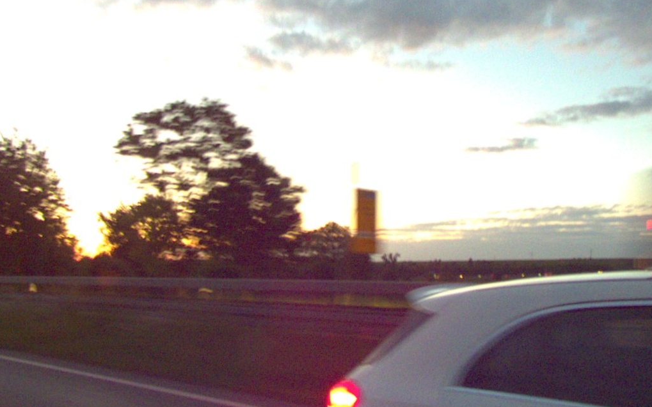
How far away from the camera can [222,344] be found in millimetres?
9846

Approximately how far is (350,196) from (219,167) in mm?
8441

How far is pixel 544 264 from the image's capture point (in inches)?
116

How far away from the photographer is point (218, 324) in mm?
10752

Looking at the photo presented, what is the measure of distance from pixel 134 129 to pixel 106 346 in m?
25.2

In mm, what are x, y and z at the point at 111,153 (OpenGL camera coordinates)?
(-11322, 2532, -33481)

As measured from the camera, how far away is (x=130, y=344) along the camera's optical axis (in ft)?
32.8

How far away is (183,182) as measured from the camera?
1251 inches

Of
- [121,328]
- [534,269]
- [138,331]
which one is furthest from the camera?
[121,328]

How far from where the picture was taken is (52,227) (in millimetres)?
46263

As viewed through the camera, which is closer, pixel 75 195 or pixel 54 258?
pixel 54 258

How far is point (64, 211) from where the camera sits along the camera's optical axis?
153 feet

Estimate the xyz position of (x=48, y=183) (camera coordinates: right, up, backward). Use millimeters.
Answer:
(-21325, 1446, -48548)

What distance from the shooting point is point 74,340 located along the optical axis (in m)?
11.0

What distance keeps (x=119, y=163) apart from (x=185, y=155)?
6.20 m

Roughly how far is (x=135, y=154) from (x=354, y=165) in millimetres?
15341

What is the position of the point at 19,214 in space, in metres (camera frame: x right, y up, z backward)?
(-20.75, -0.72, -42.61)

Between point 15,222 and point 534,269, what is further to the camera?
point 15,222

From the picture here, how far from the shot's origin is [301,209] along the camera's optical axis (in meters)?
28.6

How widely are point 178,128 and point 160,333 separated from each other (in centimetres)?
2571

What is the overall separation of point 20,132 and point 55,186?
4.62 meters

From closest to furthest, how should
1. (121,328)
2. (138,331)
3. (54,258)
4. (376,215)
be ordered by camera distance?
(138,331) → (121,328) → (376,215) → (54,258)

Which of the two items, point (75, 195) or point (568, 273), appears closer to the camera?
point (568, 273)
